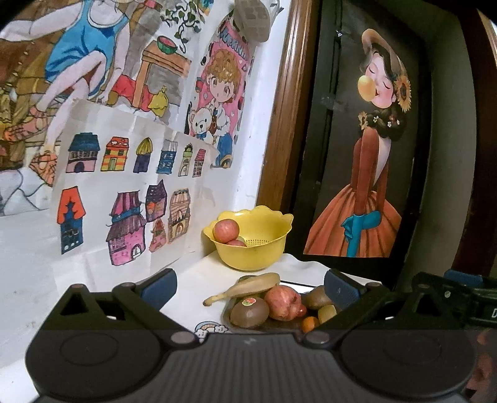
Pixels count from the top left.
- breadth of the brown kiwi at (251, 312) (meters): 0.06
